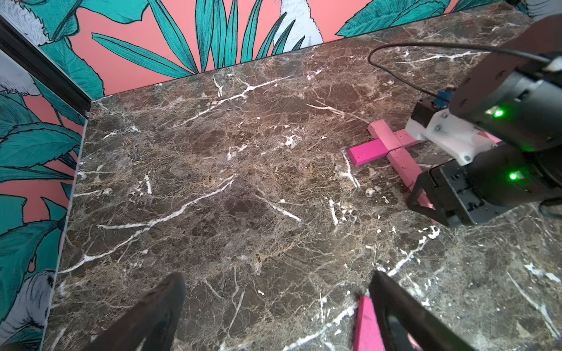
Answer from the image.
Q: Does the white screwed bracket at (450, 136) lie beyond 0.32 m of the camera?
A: No.
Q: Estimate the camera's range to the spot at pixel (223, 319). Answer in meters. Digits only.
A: 0.255
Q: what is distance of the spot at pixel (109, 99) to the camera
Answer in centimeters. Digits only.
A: 45.2
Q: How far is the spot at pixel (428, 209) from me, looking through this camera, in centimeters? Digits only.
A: 26.9
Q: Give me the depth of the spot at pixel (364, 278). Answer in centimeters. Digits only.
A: 26.9
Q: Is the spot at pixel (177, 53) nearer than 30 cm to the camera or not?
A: No.
